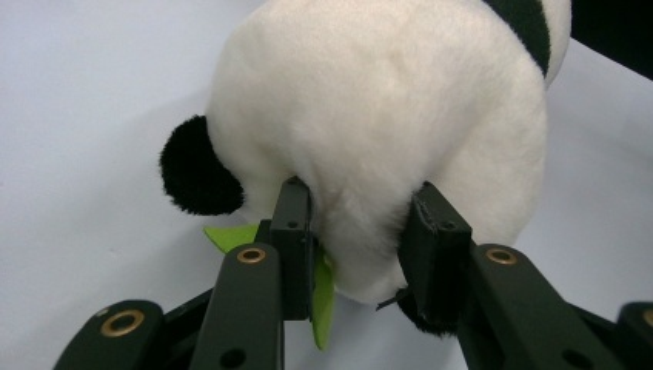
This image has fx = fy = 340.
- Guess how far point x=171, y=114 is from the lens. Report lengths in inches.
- about 8 in
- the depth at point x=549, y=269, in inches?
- about 8 in
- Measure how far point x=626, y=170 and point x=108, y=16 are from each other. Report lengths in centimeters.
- about 43 cm
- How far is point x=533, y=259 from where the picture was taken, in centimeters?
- about 20 cm
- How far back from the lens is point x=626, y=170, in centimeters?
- about 29 cm
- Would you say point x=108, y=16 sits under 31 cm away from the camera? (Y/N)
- Y
